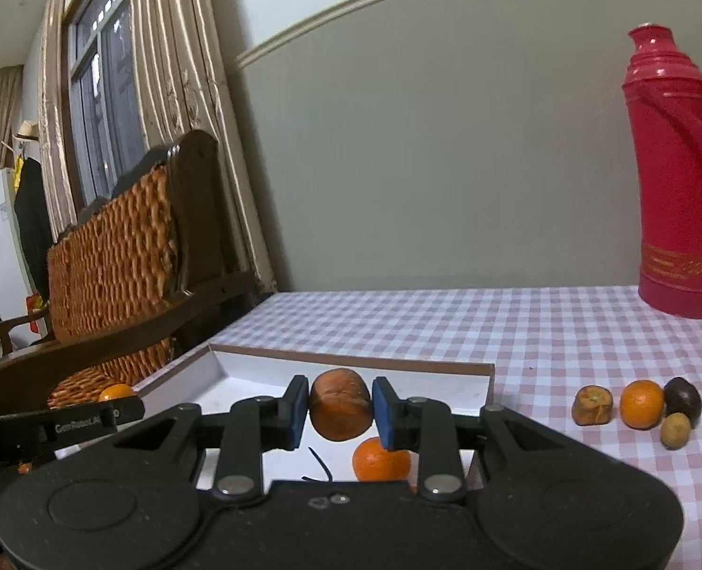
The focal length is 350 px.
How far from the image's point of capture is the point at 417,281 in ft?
2.035

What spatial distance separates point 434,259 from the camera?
0.589 m

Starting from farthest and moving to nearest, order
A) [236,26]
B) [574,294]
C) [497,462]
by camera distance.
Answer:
[236,26] > [574,294] > [497,462]

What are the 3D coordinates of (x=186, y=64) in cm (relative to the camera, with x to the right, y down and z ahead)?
(-38.1, -52.6, 64.2)

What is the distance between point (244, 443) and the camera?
0.069 meters

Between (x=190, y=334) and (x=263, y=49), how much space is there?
61.1 centimetres

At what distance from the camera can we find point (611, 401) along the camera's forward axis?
19.7 cm

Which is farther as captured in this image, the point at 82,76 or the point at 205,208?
the point at 82,76

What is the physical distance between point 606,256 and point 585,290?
0.248 feet

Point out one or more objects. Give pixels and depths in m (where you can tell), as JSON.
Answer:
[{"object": "dark purple fruit", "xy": [683, 396]}, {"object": "brownish-orange persimmon", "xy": [341, 403], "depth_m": 0.123}, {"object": "orange", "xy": [380, 459], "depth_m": 0.199}, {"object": "small brown fruit", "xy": [676, 431]}, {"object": "checked tablecloth", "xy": [538, 330], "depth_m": 0.365}, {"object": "red thermos", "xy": [680, 193]}]

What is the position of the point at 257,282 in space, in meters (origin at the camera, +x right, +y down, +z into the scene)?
(-0.201, -0.007, 0.742)

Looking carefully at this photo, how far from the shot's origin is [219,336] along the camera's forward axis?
564 millimetres

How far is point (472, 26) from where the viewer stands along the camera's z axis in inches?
16.54

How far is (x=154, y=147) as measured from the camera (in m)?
0.732

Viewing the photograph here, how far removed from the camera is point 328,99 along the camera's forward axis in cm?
58.9

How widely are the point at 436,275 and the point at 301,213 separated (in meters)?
0.298

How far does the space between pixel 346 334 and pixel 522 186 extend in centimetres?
34.5

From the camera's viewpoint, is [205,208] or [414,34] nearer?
[414,34]
